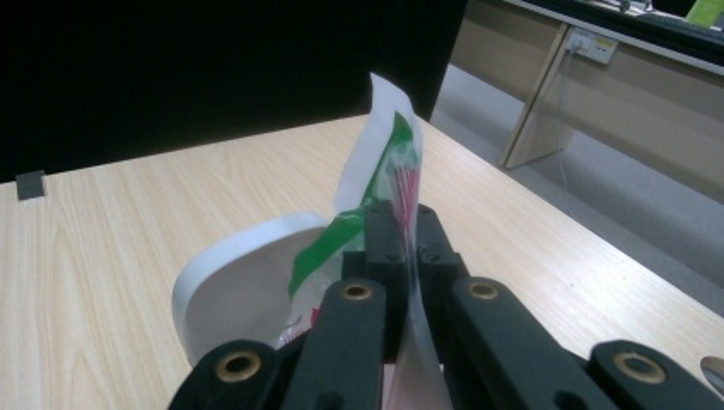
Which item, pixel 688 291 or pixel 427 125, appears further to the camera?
pixel 688 291

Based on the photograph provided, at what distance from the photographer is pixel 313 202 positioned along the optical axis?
17.30 inches

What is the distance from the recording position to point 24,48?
0.53 metres

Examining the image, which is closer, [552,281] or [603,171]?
[552,281]

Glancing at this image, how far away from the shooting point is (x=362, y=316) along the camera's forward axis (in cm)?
6.4

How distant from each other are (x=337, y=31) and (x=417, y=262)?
85.8cm

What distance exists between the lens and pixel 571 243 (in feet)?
1.49

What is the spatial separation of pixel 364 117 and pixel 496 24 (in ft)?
4.62

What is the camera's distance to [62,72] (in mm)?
569

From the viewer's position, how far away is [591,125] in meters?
1.53

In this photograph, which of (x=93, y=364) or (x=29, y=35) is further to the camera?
(x=29, y=35)

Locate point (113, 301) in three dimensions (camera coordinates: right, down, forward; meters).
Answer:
(-0.205, 0.080, 0.305)

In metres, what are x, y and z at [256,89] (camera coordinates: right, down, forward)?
(-0.221, -0.244, 0.781)

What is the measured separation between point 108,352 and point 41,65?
20.13 inches

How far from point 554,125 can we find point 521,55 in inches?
17.09

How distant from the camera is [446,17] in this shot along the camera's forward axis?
1219mm

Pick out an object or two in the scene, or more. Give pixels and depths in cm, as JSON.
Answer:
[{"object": "white container", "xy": [238, 274], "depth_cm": 13.3}]

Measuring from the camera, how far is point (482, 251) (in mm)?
418
